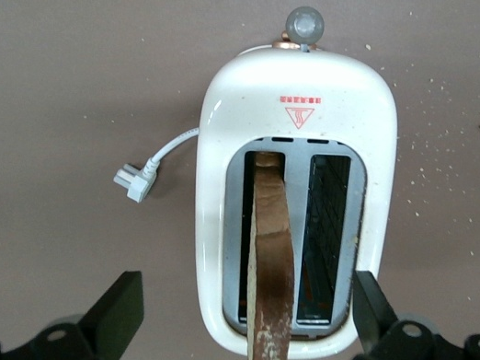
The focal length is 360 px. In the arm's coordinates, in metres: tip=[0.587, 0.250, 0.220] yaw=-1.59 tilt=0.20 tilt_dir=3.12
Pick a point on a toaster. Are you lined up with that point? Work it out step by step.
Toaster: at (295, 94)
Going straight down, the gripper lands at: (250, 267)
Offset right in the image ≈ 0.027 m
Offset up in the image ≈ 0.075 m
Image right, in the arm's axes = (cos(yaw), sin(yaw)) = (cos(-1.59), sin(-1.59)) = (-0.019, -1.000)
Image up, in the arm's axes = (-sin(yaw), cos(yaw)) = (1.000, -0.019)
Move = offset right * image right + offset up * image up = 0.027 * (-0.019, -1.000) + 0.075 * (1.000, -0.019) = (0.074, -0.028) m
New position = tip + move = (0.587, 0.250) + (0.074, -0.028) = (0.661, 0.222) m
Length of the move = sqrt(0.074^2 + (-0.028)^2) = 0.079 m
Lined up (within 0.02 m)? 0.079 >= 0.02, so no
